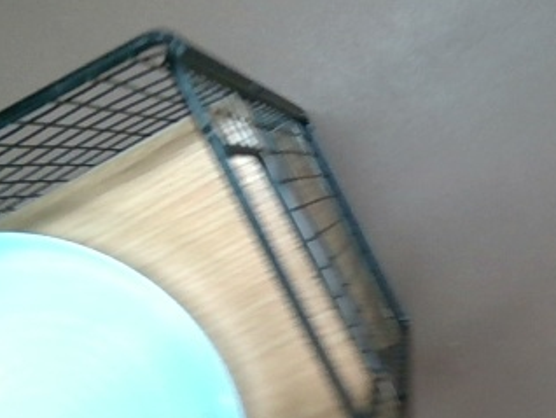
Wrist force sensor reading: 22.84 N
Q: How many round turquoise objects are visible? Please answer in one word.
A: One
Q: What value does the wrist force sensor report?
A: The wrist force sensor reports 22.84 N.
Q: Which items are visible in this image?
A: A round turquoise object and a wire rack
Q: closest to cam between the point at (x=275, y=107) and the point at (x=394, y=236)?
A: point at (x=275, y=107)
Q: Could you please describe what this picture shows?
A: The picture shows part of a pale turquoise round object beside a dark wire-mesh rack with a wooden base, set on a plain greyish-brown surface.
Q: Can you tell how far the rack located at (x=298, y=219) is from the camera, in centimetres? A rough figure will do.
A: 27
Q: Which is nearer in depth, the point at (x=430, y=149) or the plate located at (x=21, y=413)?
A: plate located at (x=21, y=413)
